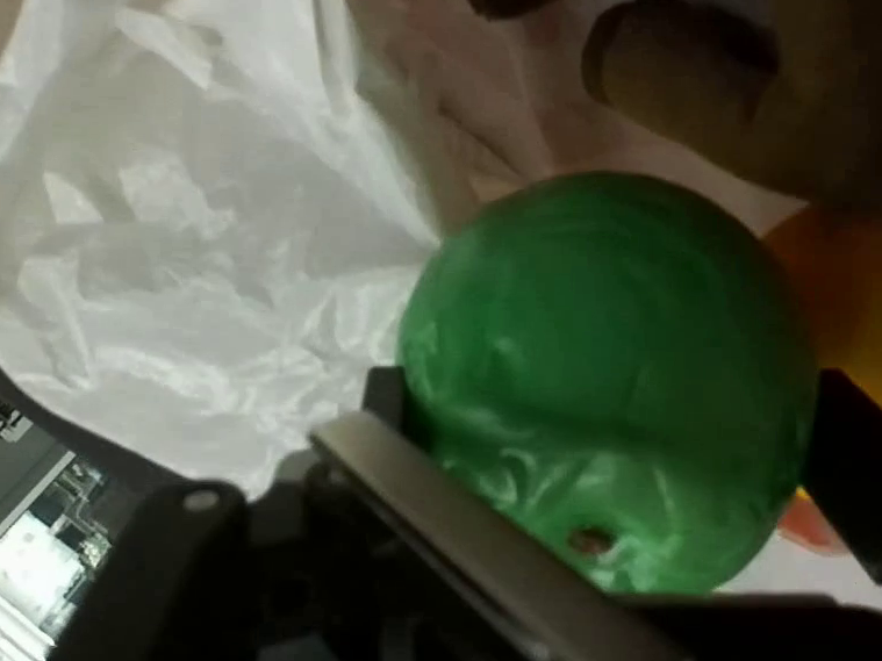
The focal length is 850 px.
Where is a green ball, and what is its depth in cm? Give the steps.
Position in the image: (606, 353)
Opposite edges: (450, 239), (789, 495)
Span in the image = √((789 − 450)² + (495 − 239)²) = 425 px
Actual span ≈ 6.9 cm
Depth = focal length × actual span ÷ span in the image = 850 × 6.9 ÷ 425 = 13.8 cm
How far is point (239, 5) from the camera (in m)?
0.171
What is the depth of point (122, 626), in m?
0.083
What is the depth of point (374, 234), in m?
0.187
